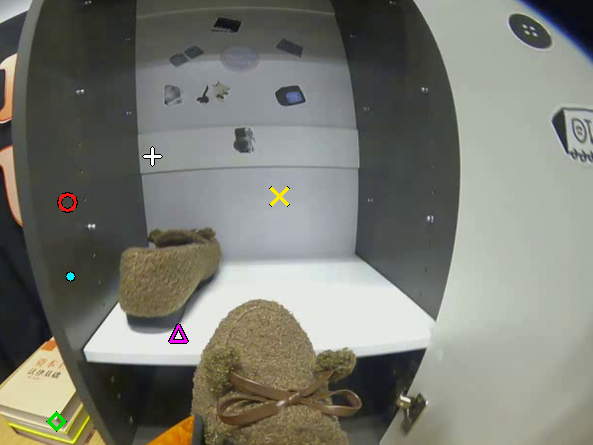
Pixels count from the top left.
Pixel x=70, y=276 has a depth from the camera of 8.3in.
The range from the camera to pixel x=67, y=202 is 8.7in.
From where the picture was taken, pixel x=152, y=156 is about 17.6in away.
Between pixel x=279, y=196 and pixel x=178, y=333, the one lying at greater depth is pixel x=279, y=196.
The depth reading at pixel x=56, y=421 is 10.2in.
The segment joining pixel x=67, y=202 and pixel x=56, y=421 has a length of 14.0in.
